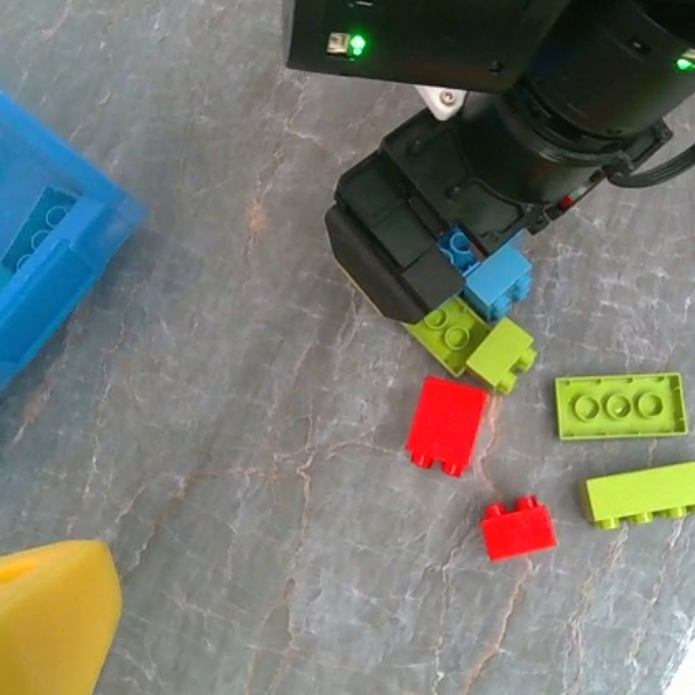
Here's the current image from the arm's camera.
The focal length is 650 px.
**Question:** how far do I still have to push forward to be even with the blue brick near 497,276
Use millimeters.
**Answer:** 245 millimeters

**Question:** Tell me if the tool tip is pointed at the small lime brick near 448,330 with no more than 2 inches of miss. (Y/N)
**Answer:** N

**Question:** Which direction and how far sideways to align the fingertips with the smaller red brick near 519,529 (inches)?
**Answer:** 1.5 inches right

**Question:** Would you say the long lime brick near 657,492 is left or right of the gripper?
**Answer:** right

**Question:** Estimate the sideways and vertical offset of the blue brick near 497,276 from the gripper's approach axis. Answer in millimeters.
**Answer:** 31 millimeters right / 48 millimeters down

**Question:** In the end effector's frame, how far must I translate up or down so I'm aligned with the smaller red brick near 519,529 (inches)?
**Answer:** 5.6 inches down

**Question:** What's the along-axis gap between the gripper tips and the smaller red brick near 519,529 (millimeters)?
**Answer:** 162 millimeters

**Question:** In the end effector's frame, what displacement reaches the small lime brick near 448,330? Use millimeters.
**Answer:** 6 millimeters right / 79 millimeters down / 243 millimeters forward

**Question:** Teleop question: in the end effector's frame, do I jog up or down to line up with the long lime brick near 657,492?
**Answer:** down

